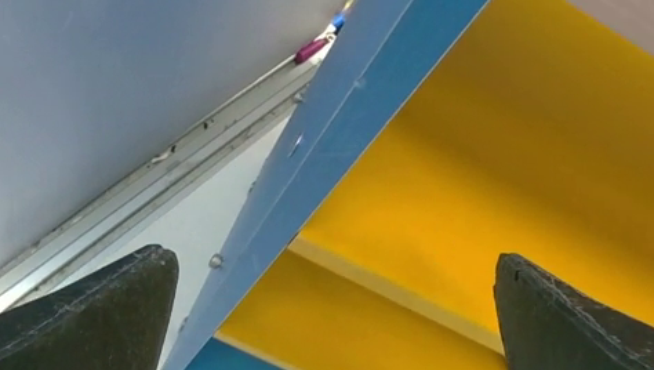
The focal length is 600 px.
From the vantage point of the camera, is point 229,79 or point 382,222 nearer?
point 382,222

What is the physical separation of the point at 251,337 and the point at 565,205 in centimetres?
17.1

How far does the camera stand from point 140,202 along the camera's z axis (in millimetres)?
490

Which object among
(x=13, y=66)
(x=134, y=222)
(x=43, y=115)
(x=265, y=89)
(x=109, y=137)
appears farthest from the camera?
(x=265, y=89)

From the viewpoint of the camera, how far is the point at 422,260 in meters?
0.211

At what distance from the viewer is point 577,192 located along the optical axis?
253mm

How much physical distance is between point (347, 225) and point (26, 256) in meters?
0.336

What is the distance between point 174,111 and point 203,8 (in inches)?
4.76

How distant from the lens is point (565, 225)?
242 millimetres

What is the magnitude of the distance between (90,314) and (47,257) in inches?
15.13

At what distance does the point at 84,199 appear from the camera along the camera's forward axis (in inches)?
18.49

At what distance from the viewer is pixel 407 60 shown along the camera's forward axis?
121mm

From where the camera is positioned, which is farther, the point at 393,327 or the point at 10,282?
the point at 10,282

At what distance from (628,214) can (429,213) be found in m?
0.102

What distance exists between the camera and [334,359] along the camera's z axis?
323mm

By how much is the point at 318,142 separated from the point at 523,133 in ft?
0.441

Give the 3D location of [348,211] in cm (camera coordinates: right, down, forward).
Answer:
(0.8, 0.9, 20.8)

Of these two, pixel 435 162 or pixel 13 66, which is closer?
pixel 435 162

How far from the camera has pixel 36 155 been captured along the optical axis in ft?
1.161

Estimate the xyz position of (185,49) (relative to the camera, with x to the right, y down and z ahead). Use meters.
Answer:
(-0.093, -0.090, 0.401)

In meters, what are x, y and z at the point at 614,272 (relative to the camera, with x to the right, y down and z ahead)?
(0.119, 0.036, 0.241)

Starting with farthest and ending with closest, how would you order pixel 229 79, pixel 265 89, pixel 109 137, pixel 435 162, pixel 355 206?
1. pixel 265 89
2. pixel 229 79
3. pixel 109 137
4. pixel 435 162
5. pixel 355 206

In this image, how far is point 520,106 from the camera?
0.862 ft
